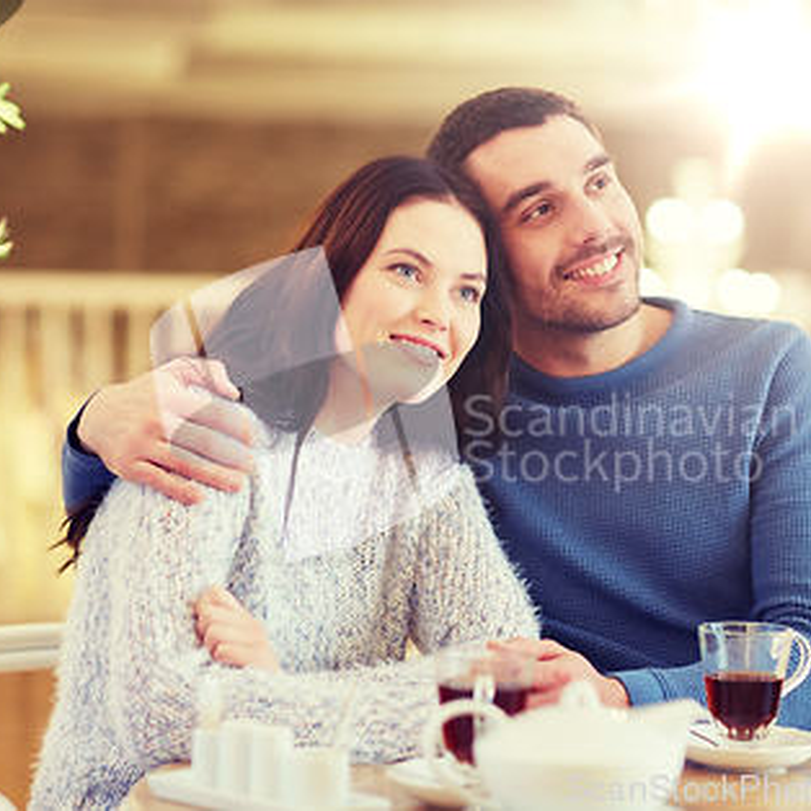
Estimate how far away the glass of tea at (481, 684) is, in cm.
241.8
